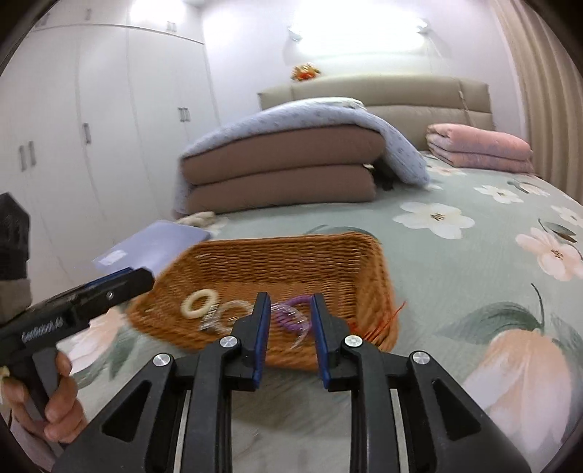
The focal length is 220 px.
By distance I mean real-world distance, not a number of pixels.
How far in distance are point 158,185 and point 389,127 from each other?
136.2 centimetres

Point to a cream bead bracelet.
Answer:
(199,304)

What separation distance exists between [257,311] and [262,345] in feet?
0.07

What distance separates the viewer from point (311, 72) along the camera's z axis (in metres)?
1.37

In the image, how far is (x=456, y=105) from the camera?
1.07 m

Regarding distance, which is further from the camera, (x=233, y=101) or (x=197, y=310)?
(x=233, y=101)

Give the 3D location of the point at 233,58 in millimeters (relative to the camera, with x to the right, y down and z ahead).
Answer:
(-525, -1699, 1490)

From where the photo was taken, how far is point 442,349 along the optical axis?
168 mm

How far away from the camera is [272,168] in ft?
2.00

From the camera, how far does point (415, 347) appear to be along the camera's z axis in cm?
18.3

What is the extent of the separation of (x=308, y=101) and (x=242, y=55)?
119.2 cm

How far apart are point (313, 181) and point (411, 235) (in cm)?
30.7

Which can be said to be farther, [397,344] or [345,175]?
[345,175]

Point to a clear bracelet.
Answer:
(230,313)

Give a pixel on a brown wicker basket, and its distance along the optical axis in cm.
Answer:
(292, 255), 30.6 cm

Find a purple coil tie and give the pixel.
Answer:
(292, 313)

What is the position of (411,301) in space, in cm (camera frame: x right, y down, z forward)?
(14.8, 7.3, 23.9)

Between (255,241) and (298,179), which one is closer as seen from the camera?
(255,241)

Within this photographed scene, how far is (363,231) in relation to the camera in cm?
42.4

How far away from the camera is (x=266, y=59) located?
144.7cm

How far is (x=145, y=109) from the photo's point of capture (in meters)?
1.05
